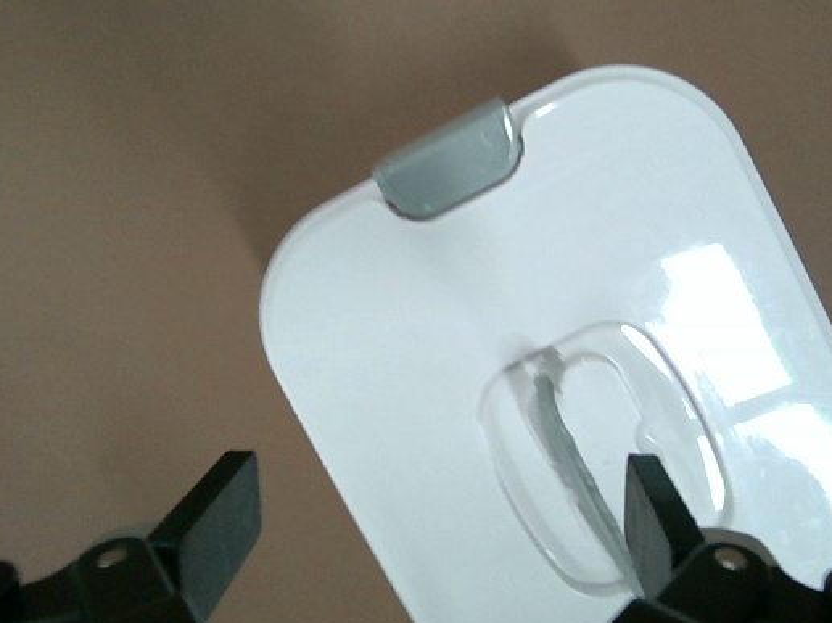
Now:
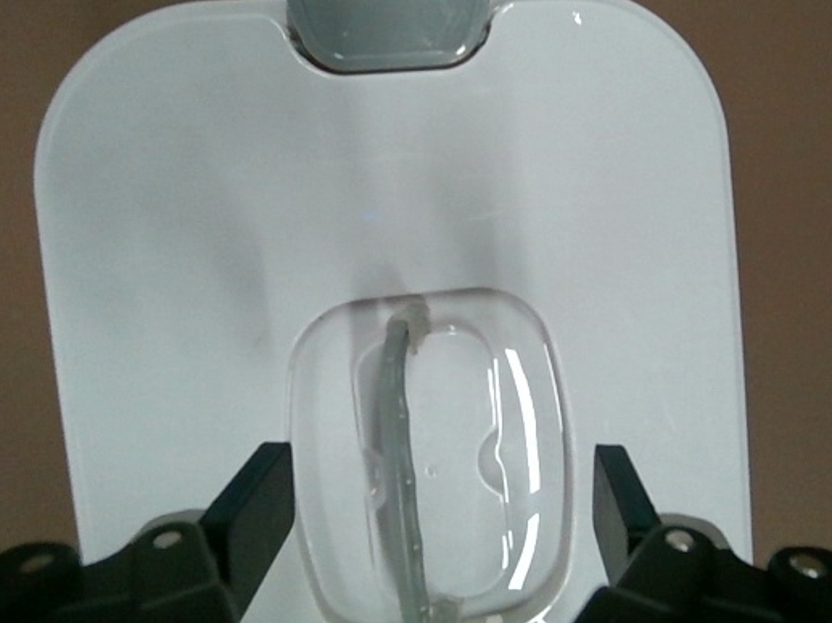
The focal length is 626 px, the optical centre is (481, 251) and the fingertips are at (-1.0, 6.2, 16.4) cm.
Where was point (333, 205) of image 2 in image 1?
[465, 309]
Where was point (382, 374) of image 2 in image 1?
[543, 416]
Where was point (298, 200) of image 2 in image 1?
[440, 315]
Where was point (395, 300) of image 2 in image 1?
[533, 356]
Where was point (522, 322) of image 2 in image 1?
[629, 336]
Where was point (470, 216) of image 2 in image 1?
[561, 279]
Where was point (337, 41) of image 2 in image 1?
[423, 197]
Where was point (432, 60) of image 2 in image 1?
[490, 180]
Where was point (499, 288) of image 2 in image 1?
[603, 320]
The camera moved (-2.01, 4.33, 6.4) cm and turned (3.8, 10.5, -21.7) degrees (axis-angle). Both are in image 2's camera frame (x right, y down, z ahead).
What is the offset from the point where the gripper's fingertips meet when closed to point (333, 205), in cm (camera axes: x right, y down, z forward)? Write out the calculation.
Match in image 1: (465, 309)
Lens distortion: small
Corrected for the turn = (465, 309) rotated by (-3.8, -10.5, 21.7) degrees = (321, 320)
Shift in y = 320 - 205 = 115 px
Pixels from centre = 320 - 251 = 69 px
Depth = (focal length * move down - pixels from centre * move ahead) / shift = (626 * 4.33 - 69 * 6.4) / 115 = (2710.58 - 441.6) / 115 = 2268.98 / 115 = 19.7 cm
Right of the camera = (x - centre x) * depth / focal length = (333 - 481) * 19.7 / 626 = -4.7 cm
Down from the camera = (y - centre y) * depth / focal length = (205 - 251) * 19.7 / 626 = -1.4 cm
From the fingertips = (right, down, depth) - fingertips = (-4.7, -1.4, 19.7) - (-1.0, 6.2, 16.4) = (-3.7, -7.6, 3.3) cm
Between the fingers? no
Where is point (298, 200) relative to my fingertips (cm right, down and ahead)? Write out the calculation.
Match in image 1: (440, 315)
Lens distortion: small
Corrected for the turn = (440, 315) rotated by (-3.8, -10.5, 21.7) degrees = (294, 317)
Shift in y = 317 - 200 = 117 px
Pixels from centre = 317 - 251 = 66 px
Depth = (focal length * move down - pixels from centre * move ahead) / shift = (626 * 4.33 - 66 * 6.4) / 117 = (2710.58 - 422.4) / 117 = 2288.18 / 117 = 19.6 cm
Right of the camera = (x - centre x) * depth / focal length = (298 - 481) * 19.6 / 626 = -5.7 cm
Down from the camera = (y - centre y) * depth / focal length = (200 - 251) * 19.6 / 626 = -1.6 cm
From the fingertips = (right, down, depth) - fingertips = (-5.7, -1.6, 19.6) - (-1.0, 6.2, 16.4) = (-4.7, -7.8, 3.2) cm
Between the fingers? no
